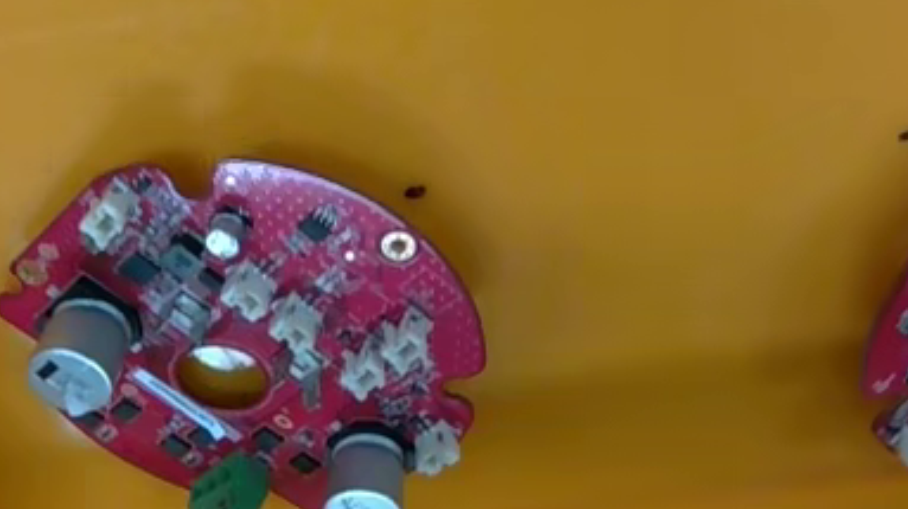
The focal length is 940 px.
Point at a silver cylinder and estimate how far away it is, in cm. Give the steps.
Location: (79, 356)
Endpoints: (58, 408), (103, 301)
Apparent size = √((103 − 58)² + (408 − 301)²) = 116 px
Physical size ≈ 2.1 cm
Depth = focal length × physical size ÷ apparent size = 940 × 2.1 ÷ 116 = 17.0 cm
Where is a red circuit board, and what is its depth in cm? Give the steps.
Location: (347, 273)
Endpoints: (23, 286), (477, 373)
Apparent size = √((477 − 23)² + (373 − 286)²) = 462 px
Physical size ≈ 8.9 cm
Depth = focal length × physical size ÷ apparent size = 940 × 8.9 ÷ 462 = 18.1 cm
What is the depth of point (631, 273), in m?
0.189
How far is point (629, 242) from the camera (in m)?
0.185
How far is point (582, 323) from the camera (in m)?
0.194
